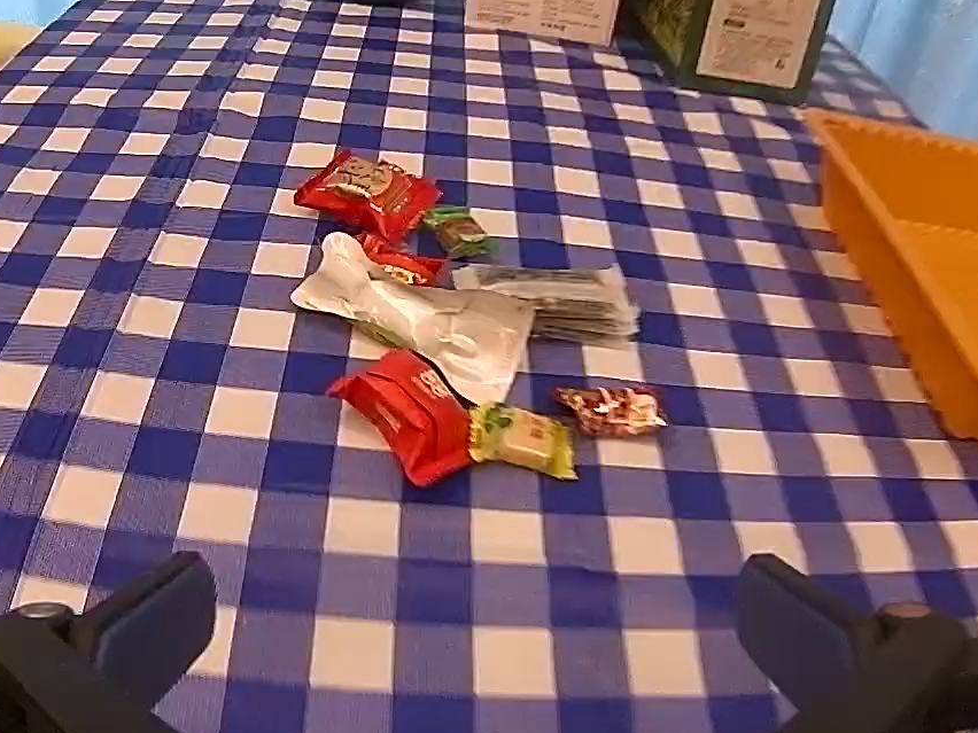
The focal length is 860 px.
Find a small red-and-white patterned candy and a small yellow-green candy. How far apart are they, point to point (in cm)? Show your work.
Small red-and-white patterned candy: at (612, 410), depth ≈ 37.2 cm
Small yellow-green candy: at (526, 438), depth ≈ 35.3 cm
Difference in the image plane ≈ 4.0 cm
Depth difference = 37.2 - 35.3 = 1.9 cm
Total distance = sqrt(difference in the image plane^2 + depth difference^2) = sqrt(4.0^2 + 1.9^2) = 4.4 cm
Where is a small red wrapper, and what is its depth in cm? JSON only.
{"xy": [403, 263], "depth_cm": 42.1}
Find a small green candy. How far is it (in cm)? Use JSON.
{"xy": [460, 228], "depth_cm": 46.0}
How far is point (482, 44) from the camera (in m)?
0.686
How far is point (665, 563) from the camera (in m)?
0.328
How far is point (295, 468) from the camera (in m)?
0.340
